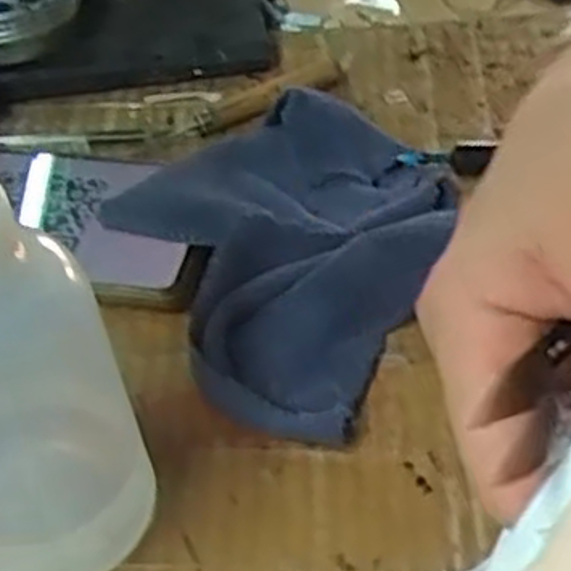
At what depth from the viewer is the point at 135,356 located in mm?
371

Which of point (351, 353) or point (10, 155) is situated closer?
point (351, 353)

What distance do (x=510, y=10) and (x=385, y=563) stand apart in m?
0.324

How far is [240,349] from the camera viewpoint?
35.1 cm

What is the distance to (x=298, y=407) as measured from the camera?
0.339 meters

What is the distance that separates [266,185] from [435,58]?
0.440 feet

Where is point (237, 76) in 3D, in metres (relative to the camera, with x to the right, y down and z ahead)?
(-0.022, -0.095, 0.490)

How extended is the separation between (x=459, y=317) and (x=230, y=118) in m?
0.241

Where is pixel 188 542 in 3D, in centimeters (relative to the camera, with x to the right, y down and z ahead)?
(-2.8, 7.6, 31.4)

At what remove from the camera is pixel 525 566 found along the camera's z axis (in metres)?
0.222

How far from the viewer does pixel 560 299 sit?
0.239 metres

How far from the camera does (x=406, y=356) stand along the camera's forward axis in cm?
35.9

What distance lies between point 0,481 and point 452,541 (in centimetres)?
12.8

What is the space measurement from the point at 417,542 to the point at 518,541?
0.084 meters

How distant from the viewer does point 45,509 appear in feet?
0.912

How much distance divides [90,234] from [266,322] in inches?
3.49

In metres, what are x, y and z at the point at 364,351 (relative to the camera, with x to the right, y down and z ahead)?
(0.026, 0.022, 0.358)

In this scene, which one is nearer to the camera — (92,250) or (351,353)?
(351,353)

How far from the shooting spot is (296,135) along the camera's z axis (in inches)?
16.57

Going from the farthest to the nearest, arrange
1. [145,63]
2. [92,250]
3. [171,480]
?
1. [145,63]
2. [92,250]
3. [171,480]

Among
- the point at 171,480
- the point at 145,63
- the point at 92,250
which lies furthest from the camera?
the point at 145,63

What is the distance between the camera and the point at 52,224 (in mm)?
409

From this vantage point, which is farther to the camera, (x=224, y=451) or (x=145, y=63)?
(x=145, y=63)
